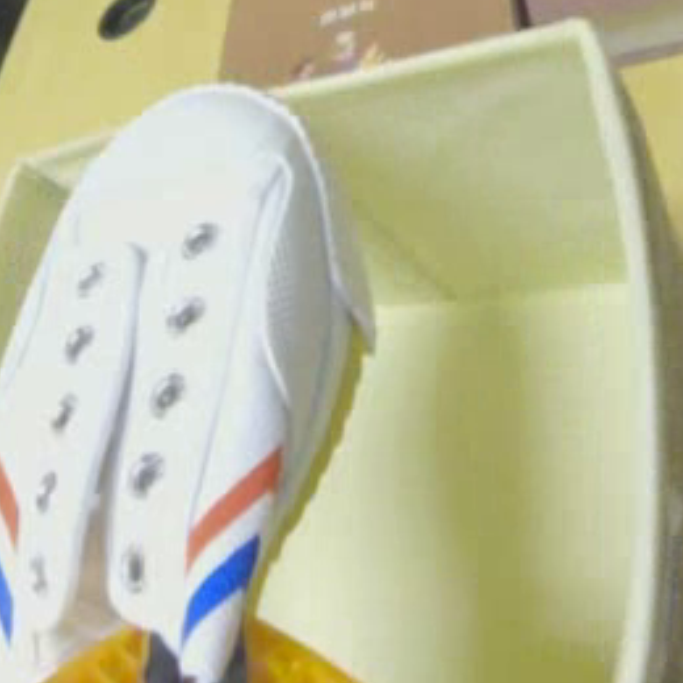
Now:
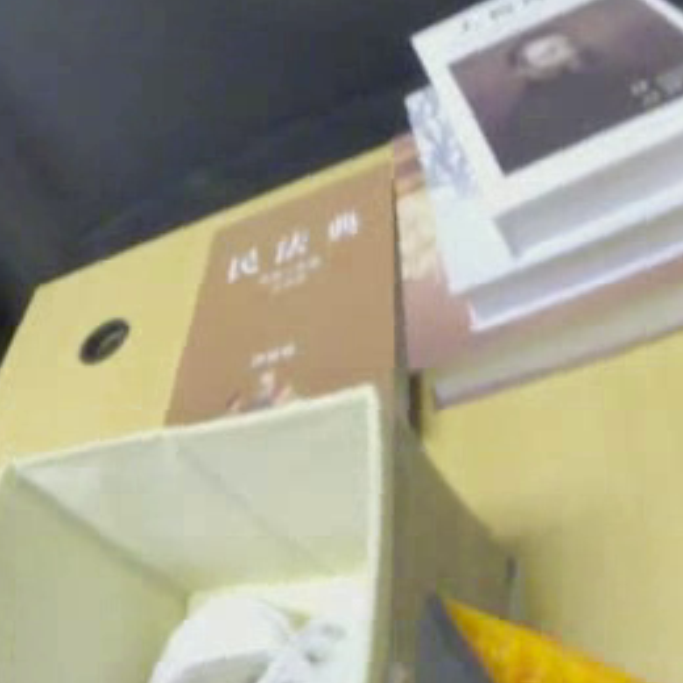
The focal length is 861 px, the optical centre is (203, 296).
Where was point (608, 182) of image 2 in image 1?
out of view
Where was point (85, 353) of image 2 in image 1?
[104, 28]
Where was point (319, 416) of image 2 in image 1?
[502, 61]
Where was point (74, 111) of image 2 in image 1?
out of view
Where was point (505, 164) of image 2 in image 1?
out of view
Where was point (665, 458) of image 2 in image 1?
out of view
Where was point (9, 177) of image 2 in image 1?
out of view
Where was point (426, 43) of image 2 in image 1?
out of view
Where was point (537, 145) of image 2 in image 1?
out of view
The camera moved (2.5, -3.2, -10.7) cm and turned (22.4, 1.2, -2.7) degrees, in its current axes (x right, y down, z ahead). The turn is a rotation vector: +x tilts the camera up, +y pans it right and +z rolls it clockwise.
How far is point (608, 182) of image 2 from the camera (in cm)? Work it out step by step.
Same point in image 1: out of view, so can't triangulate
Depth by eye ≈ 40.8 cm
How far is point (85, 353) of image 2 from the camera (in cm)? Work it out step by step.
Same point in image 1: (104, 28)
Lens distortion: too large to triangulate
Depth by eye ≈ 78.0 cm
